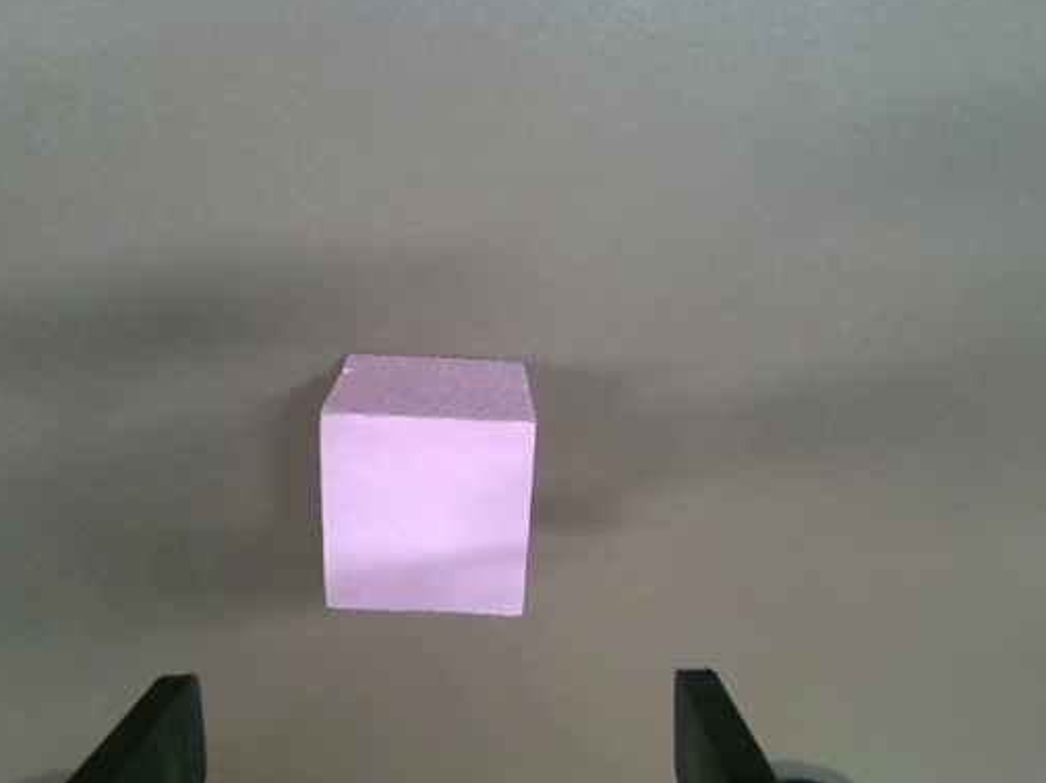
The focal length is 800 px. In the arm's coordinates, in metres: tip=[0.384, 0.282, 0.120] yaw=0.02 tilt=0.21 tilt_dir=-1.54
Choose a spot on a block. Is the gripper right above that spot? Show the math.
Block: pixel (429, 483)
Where the gripper would land: (451, 542)
Offset right in the picture ≈ -0.005 m
Offset up in the picture ≈ 0.017 m
Picture right, in the arm's axes = (cos(yaw), sin(yaw)) = (cos(0.02), sin(0.02)) = (1.000, 0.020)
Picture up, in the arm's axes = (-sin(yaw), cos(yaw)) = (-0.020, 1.000)
Move = offset right · picture right + offset up · picture up = -0.005 · (1.000, 0.020) + 0.017 · (-0.020, 1.000) = (-0.005, 0.017) m
Goal = tip + move = (0.384, 0.282) + (-0.005, 0.017) = (0.379, 0.299) m
Length of the move = √((-0.005)² + 0.017²) = 0.018 m
Lined up (within 0.02 m)? 0.018 < 0.02, so yes
